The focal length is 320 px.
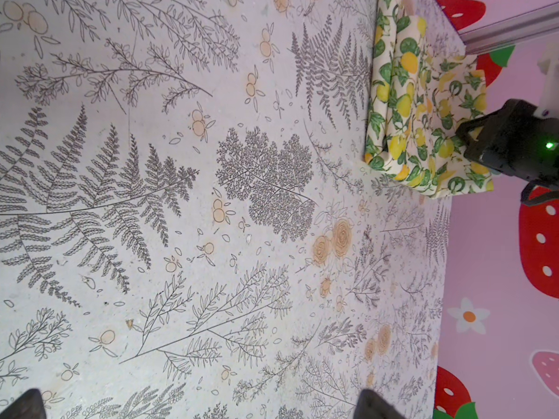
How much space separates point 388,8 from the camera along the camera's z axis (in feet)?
1.31

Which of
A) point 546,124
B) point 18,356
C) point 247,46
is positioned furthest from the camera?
point 546,124

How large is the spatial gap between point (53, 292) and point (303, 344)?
24.2 cm

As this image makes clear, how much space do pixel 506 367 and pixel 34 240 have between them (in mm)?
759

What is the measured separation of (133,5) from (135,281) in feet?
0.49

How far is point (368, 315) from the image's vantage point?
0.43m

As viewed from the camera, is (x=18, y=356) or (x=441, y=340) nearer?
(x=18, y=356)

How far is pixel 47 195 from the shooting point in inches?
5.32

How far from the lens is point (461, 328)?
688 millimetres

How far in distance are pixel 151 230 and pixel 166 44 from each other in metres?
0.11

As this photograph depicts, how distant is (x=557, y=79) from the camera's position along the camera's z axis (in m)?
0.38

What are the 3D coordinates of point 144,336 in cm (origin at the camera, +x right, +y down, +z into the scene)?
(-8.4, 7.5, 18.1)

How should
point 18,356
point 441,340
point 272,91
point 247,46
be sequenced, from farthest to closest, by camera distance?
point 441,340 → point 272,91 → point 247,46 → point 18,356

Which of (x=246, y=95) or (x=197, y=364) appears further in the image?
(x=246, y=95)

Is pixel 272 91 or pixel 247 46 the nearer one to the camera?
pixel 247 46

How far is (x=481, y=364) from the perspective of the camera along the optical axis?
0.67 m

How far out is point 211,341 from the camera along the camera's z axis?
0.740 feet

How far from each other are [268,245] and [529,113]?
0.973 ft

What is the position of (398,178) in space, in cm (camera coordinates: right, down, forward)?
(13.6, -3.4, 42.7)

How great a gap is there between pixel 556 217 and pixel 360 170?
1.360 ft

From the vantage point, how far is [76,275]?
0.15m

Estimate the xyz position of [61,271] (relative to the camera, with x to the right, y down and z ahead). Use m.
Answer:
(-0.112, 0.030, 0.142)

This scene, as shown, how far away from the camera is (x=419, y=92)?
471mm
